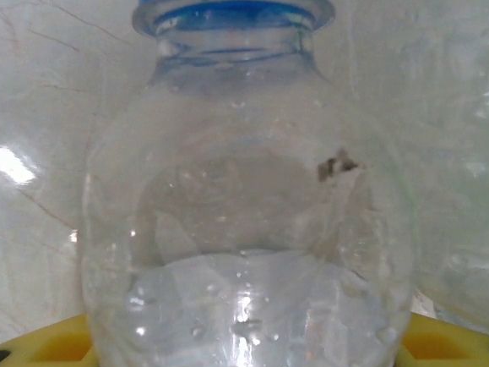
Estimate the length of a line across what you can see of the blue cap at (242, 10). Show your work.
Actual span ≈ 4.8 cm
Edge pixels: (135, 10), (334, 10)
Span in pixels = 334 - 135 = 199 px
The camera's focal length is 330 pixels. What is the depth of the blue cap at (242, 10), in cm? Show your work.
Depth = focal length · actual span / span in pixels = 330 · 4.8 / 199 = 8.0 cm
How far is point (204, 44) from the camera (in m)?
0.078
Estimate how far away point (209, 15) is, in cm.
7.7
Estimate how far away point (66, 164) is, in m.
0.082
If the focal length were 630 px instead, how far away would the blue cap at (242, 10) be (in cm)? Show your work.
Depth = focal length · actual span / span in pixels = 630 · 4.8 / 199 = 15.2 cm
